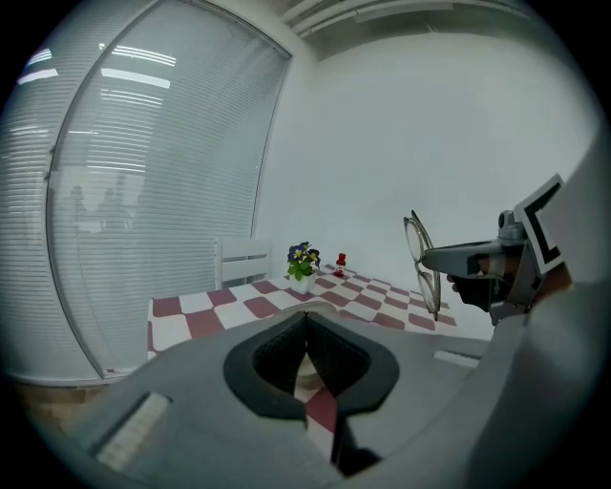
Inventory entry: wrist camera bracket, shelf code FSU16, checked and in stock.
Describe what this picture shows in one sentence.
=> A fisheye view past a gripper shows a table with a red and white checked covering, a small potted plant and a little red object on it, with another gripper holding a pair of glasses at the right and blinds behind glass at the left.
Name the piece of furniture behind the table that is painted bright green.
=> The chair behind the table is white, not bright green.
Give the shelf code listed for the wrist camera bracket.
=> The shelf code is FSU16.
please estimate depth for the checked cloth at pixel (278, 305)
No need to be exact.
=> 35 centimetres
Estimate how far from the lens the surface at (349, 279) is. No need to be exact.
=> 62 centimetres
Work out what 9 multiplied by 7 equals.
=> 63
what depth is the surface at (238, 287) at
No need to be exact.
=> 40 centimetres
What's the distance from my viewpoint to the surface at (394, 246)? No need to be exact.
=> 61 centimetres
